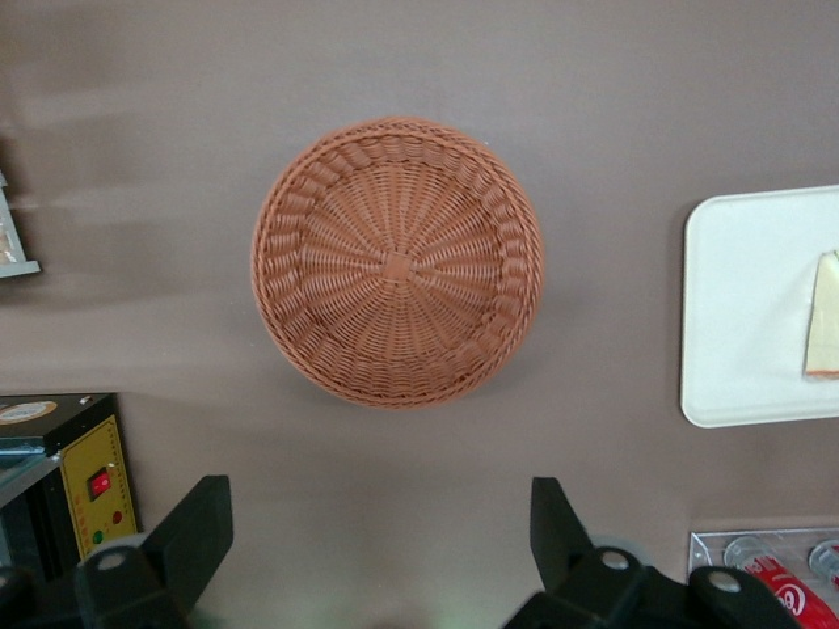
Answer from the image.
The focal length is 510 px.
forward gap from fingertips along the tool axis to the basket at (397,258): 39.8 cm
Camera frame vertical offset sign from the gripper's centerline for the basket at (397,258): up
